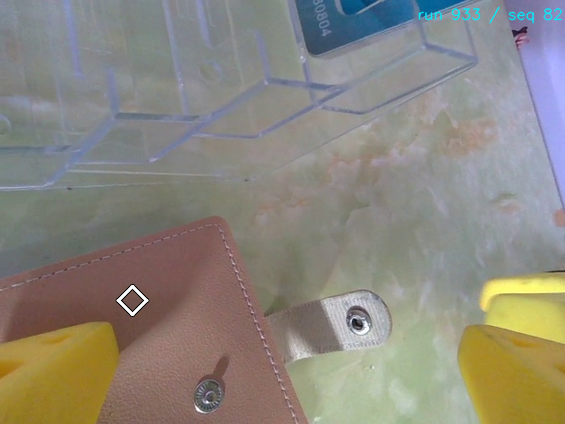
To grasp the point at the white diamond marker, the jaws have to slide left.
